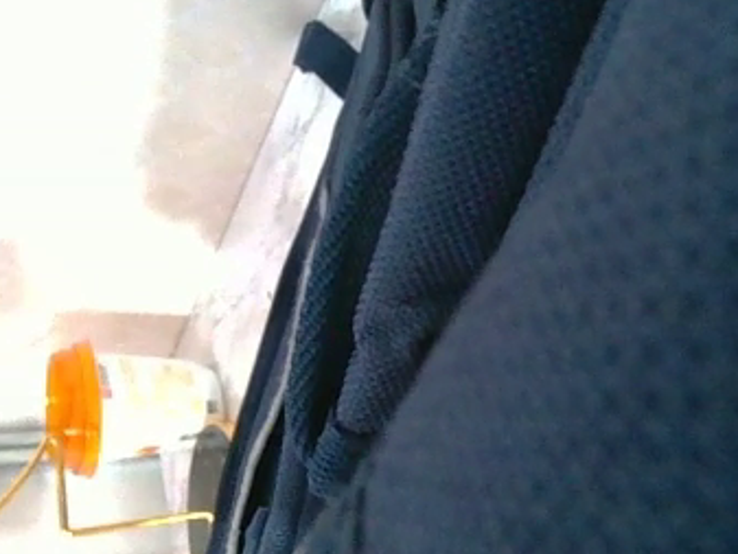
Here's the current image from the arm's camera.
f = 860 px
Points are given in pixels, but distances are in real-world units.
The distance separating the point at (349, 18) and the point at (296, 182) is roughly 10.9 cm.
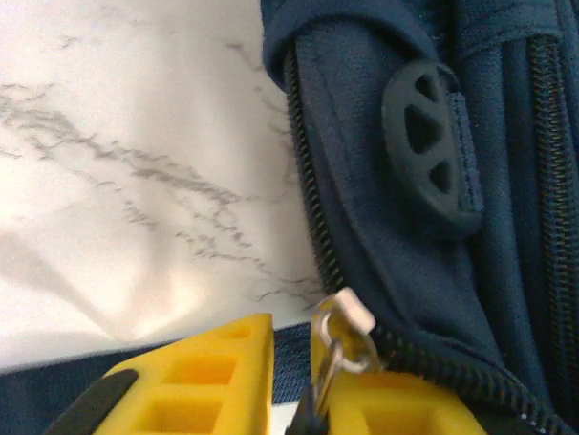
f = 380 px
The distance separating the point at (189, 229) and the point at (29, 120) is roughly 5.5 cm.
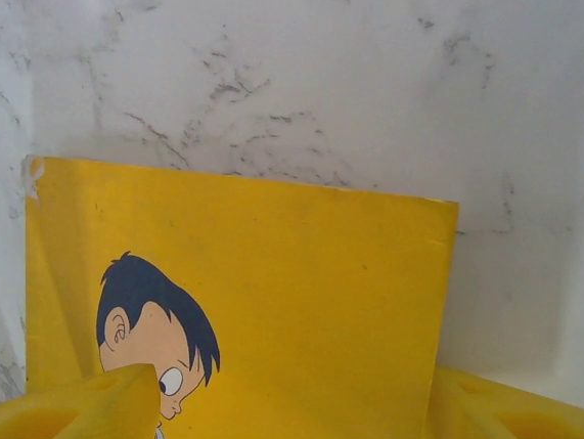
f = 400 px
The distance separating the point at (390, 37) and the point at (540, 233) is roughly 5.4 cm.
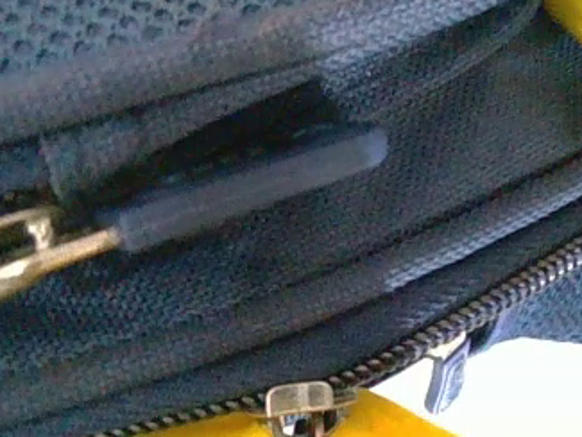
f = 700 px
The distance separating the point at (301, 427) and the point at (387, 305) is roughly 1.9 cm.
